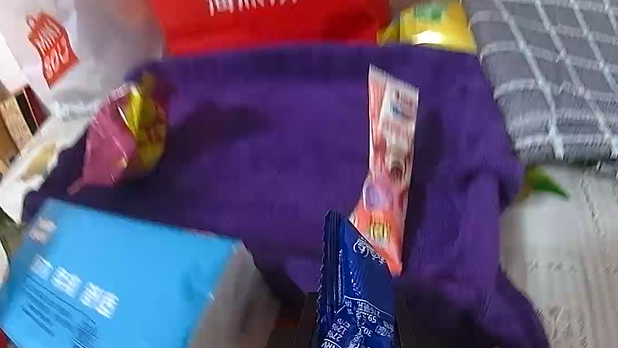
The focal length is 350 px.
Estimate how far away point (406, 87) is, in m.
0.21
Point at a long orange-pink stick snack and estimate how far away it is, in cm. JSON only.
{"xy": [389, 159], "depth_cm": 18.0}
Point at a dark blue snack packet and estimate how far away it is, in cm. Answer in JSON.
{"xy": [355, 328], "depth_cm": 9.2}
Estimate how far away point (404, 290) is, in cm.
12.8
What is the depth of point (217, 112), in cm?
27.7
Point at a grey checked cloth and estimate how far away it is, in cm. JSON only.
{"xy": [608, 68], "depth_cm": 21.5}
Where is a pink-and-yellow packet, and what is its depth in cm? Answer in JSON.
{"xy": [123, 136], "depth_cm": 19.6}
